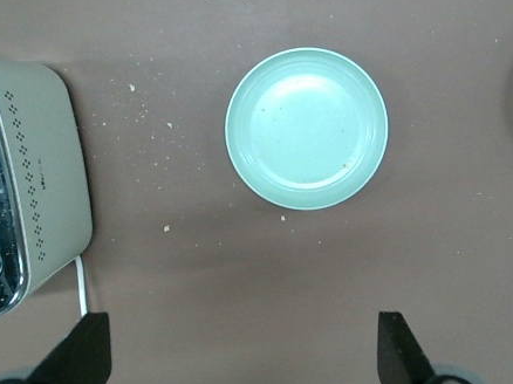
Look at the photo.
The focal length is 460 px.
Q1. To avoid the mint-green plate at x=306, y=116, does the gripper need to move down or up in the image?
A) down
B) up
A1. A

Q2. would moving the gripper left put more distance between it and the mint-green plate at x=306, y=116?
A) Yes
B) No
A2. A

